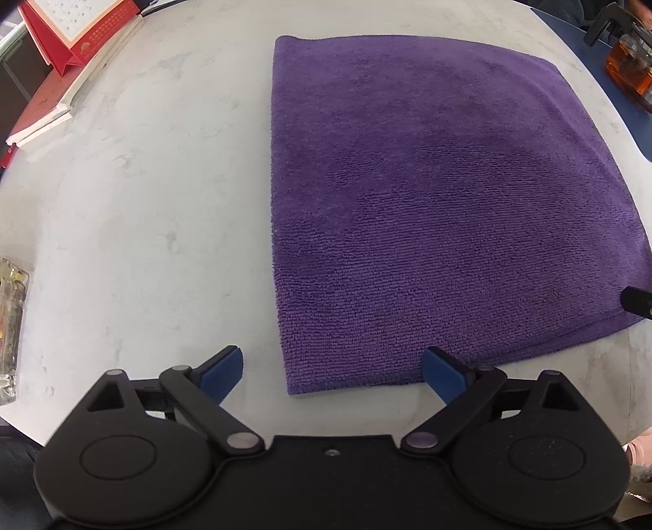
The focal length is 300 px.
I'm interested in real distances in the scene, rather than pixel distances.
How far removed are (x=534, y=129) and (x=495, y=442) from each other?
10.23 inches

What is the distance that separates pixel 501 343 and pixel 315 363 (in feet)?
0.349

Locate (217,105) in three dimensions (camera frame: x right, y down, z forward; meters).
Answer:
(-0.101, -0.152, 0.217)

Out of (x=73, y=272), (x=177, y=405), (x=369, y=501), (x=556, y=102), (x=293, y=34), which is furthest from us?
(x=293, y=34)

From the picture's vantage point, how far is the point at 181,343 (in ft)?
0.540

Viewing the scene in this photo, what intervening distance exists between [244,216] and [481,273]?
151mm

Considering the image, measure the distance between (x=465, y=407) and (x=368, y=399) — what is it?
0.088 metres

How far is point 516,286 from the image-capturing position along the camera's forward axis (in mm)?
164

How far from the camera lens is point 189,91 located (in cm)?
22.6

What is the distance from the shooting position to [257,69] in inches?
9.04

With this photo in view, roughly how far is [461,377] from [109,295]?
0.729 feet

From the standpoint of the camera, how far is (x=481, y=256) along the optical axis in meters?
0.170

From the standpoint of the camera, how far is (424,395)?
154 mm

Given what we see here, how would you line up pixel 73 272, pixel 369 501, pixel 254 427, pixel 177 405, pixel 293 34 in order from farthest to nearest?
1. pixel 293 34
2. pixel 73 272
3. pixel 254 427
4. pixel 177 405
5. pixel 369 501

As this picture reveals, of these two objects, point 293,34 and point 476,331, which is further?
point 293,34

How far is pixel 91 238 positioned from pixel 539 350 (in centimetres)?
33.6

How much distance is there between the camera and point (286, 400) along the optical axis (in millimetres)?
155

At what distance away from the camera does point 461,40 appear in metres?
0.238

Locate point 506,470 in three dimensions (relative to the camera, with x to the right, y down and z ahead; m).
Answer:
(0.036, 0.039, 0.047)

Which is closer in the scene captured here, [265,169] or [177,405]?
[177,405]

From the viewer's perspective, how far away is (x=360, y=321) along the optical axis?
162mm

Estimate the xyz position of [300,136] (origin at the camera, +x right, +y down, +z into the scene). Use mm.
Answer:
(-25, -102, 195)
